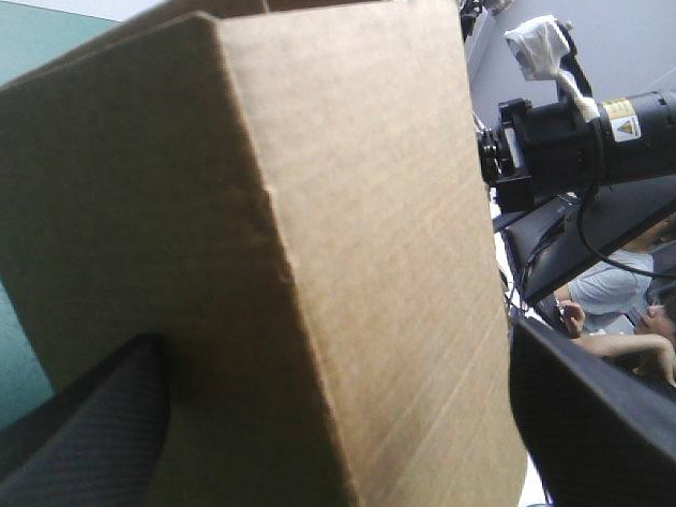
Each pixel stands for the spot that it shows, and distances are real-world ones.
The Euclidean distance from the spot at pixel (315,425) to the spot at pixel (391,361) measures 3 centimeters.
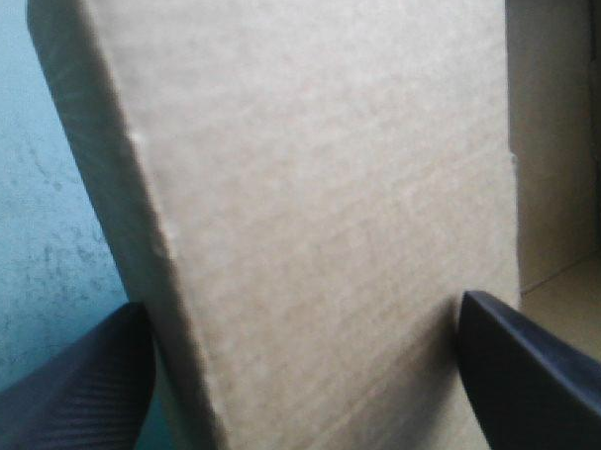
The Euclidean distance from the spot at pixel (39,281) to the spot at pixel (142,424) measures 23 centimeters.
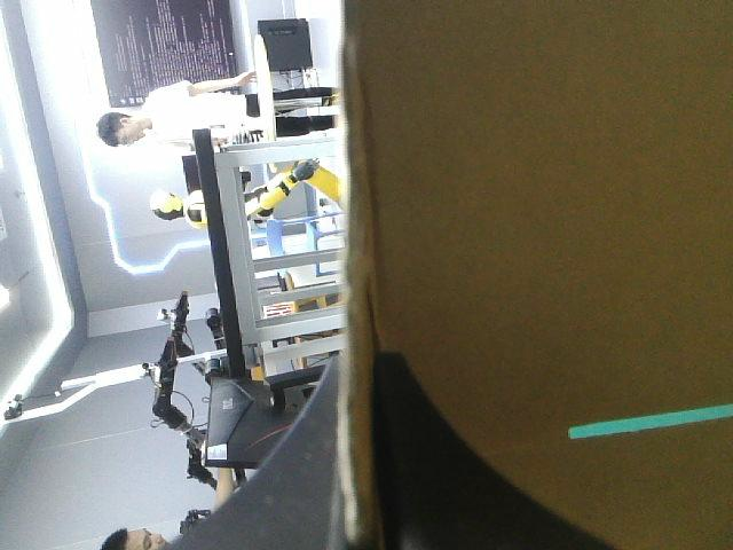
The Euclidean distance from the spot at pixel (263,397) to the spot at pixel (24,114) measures 394 centimeters.
